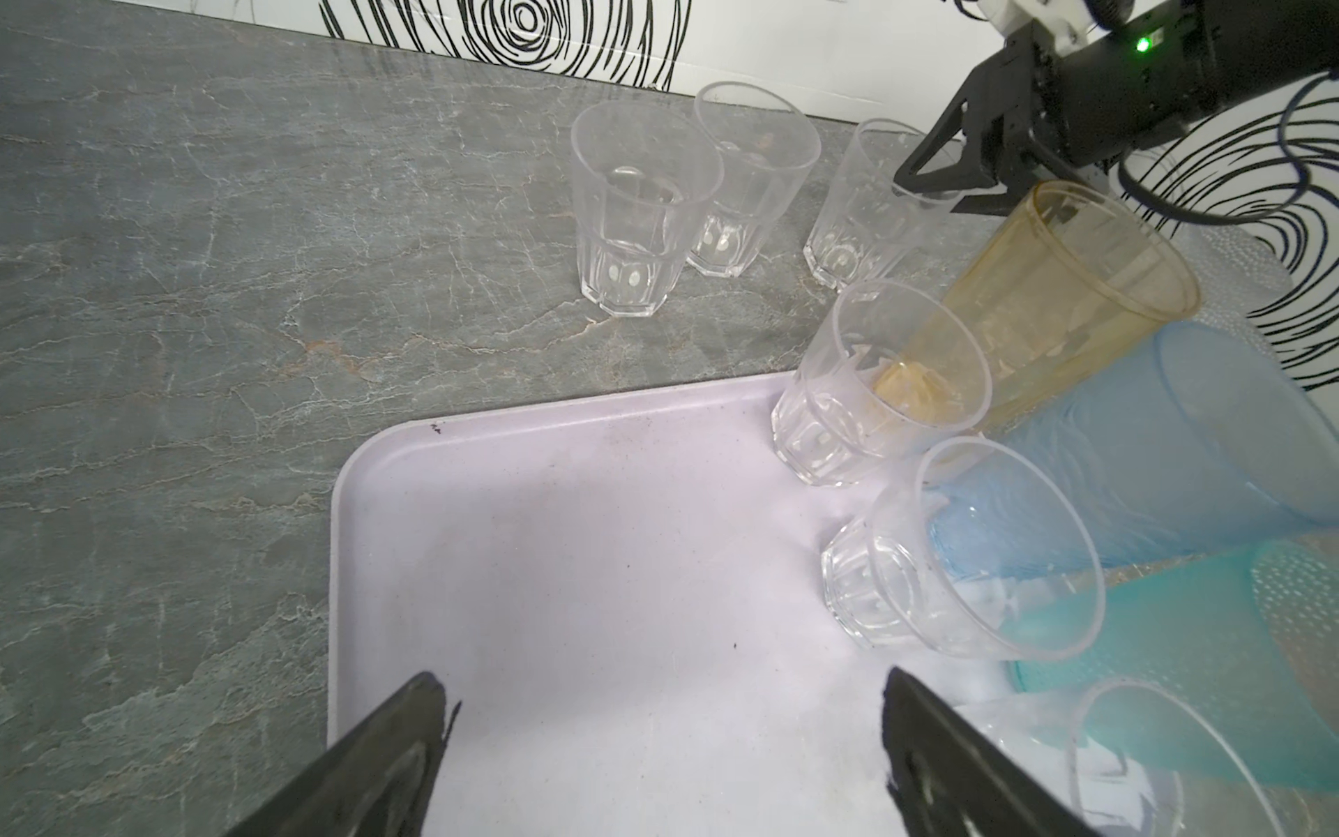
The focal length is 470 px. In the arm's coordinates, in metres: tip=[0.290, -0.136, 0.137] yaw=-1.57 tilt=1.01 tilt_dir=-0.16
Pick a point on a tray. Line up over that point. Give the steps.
Tray: pixel (574, 553)
Going straight down, the gripper lands at: (587, 709)
Gap right in the picture: about -0.011 m
Gap up in the picture: about 0.063 m
Picture right, in the arm's axes = (cos(yaw), sin(yaw)) = (cos(-1.57), sin(-1.57)) = (0.001, -1.000)
Picture up, in the arm's axes = (-sin(yaw), cos(yaw)) = (1.000, 0.001)
Move = gap right * picture right + gap up * picture up = -0.011 * (0.001, -1.000) + 0.063 * (1.000, 0.001) = (0.063, 0.011) m
New position = tip + move = (0.290, -0.136) + (0.063, 0.011) = (0.353, -0.125) m
Distance to move = sqrt(0.063^2 + 0.011^2) = 0.064 m
Already lined up (within 0.02 m)? 0.064 >= 0.02, so no
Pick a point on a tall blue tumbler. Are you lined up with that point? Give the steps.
Tall blue tumbler: pixel (1188, 448)
Going straight down, the gripper lands at: (587, 709)
Gap right in the picture: about 0.190 m
Gap up in the picture: about 0.072 m
Picture right, in the arm's axes = (cos(yaw), sin(yaw)) = (cos(-1.57), sin(-1.57)) = (0.001, -1.000)
Picture up, in the arm's axes = (-sin(yaw), cos(yaw)) = (1.000, 0.001)
Move = gap right * picture right + gap up * picture up = 0.190 * (0.001, -1.000) + 0.072 * (1.000, 0.001) = (0.072, -0.190) m
New position = tip + move = (0.290, -0.136) + (0.072, -0.190) = (0.362, -0.326) m
Distance to move = sqrt(0.072^2 + (-0.190)^2) = 0.203 m
Lined up (within 0.02 m)? 0.203 >= 0.02, so no
